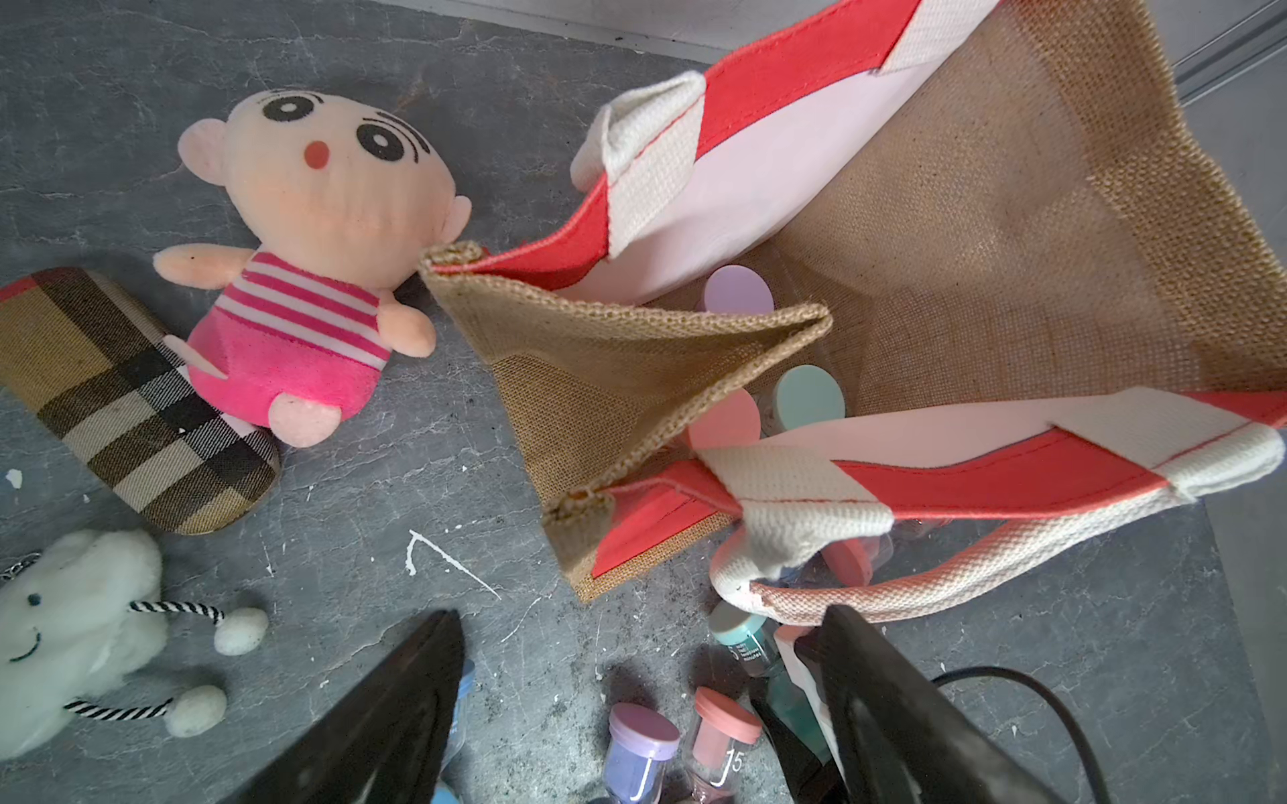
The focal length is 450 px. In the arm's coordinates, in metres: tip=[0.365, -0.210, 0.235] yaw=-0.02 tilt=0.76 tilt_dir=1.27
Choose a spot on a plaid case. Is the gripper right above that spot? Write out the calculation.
Plaid case: at (123, 414)
Where the gripper would land: (559, 552)
Gap right in the image ≈ -0.226 m
Gap up in the image ≈ 0.070 m
Image right, in the arm's axes = (cos(yaw), sin(yaw)) = (cos(-0.02), sin(-0.02)) = (1.000, -0.020)
Image up, in the arm's axes = (-sin(yaw), cos(yaw)) = (0.020, 1.000)
Move = gap right * image right + gap up * image up = -0.226 * (1.000, -0.020) + 0.070 * (0.020, 1.000) = (-0.225, 0.075) m
New position = tip + move = (0.365, -0.210) + (-0.225, 0.075) = (0.140, -0.135) m
Distance to move = sqrt((-0.225)^2 + 0.075^2) = 0.237 m
Lined up (within 0.02 m)? 0.237 >= 0.02, so no
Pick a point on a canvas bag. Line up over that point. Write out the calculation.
Canvas bag: at (1007, 249)
Where the gripper would land: (559, 552)
Gap right in the image ≈ 0.190 m
Gap up in the image ≈ 0.137 m
Image right, in the arm's axes = (cos(yaw), sin(yaw)) = (cos(-0.02), sin(-0.02)) = (1.000, -0.020)
Image up, in the arm's axes = (-sin(yaw), cos(yaw)) = (0.020, 1.000)
Move = gap right * image right + gap up * image up = 0.190 * (1.000, -0.020) + 0.137 * (0.020, 1.000) = (0.193, 0.133) m
New position = tip + move = (0.365, -0.210) + (0.193, 0.133) = (0.558, -0.077) m
Distance to move = sqrt(0.193^2 + 0.133^2) = 0.234 m
Lined up to begin with (within 0.02 m)? 0.234 >= 0.02, so no
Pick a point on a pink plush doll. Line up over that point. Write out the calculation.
Pink plush doll: at (342, 188)
Where the gripper would land: (559, 552)
Gap right in the image ≈ -0.123 m
Gap up in the image ≈ 0.174 m
Image right, in the arm's axes = (cos(yaw), sin(yaw)) = (cos(-0.02), sin(-0.02)) = (1.000, -0.020)
Image up, in the arm's axes = (-sin(yaw), cos(yaw)) = (0.020, 1.000)
Move = gap right * image right + gap up * image up = -0.123 * (1.000, -0.020) + 0.174 * (0.020, 1.000) = (-0.120, 0.176) m
New position = tip + move = (0.365, -0.210) + (-0.120, 0.176) = (0.245, -0.034) m
Distance to move = sqrt((-0.120)^2 + 0.176^2) = 0.213 m
Lined up to begin with (within 0.02 m)? 0.213 >= 0.02, so no
